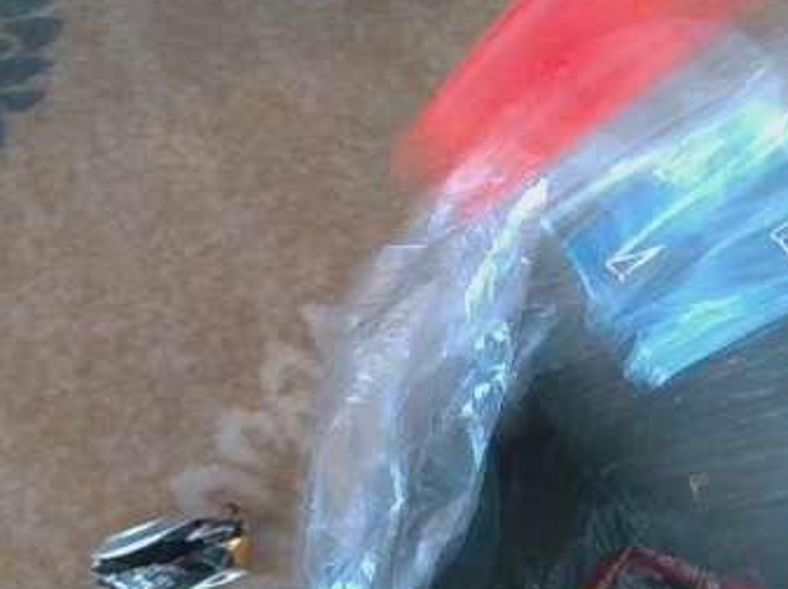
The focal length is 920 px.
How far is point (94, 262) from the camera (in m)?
0.579
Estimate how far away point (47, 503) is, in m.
0.510
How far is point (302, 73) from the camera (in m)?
0.662
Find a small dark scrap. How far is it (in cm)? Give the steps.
Position in the image: (171, 557)
Endpoints: (92, 577), (245, 553)
Span in pixels = sqrt((245 - 92)^2 + (577 - 553)^2) = 155 px
Physical span: about 7.6 cm
Distance = focal length * physical span / span in pixels = 920 * 7.6 / 155 = 45.1 cm
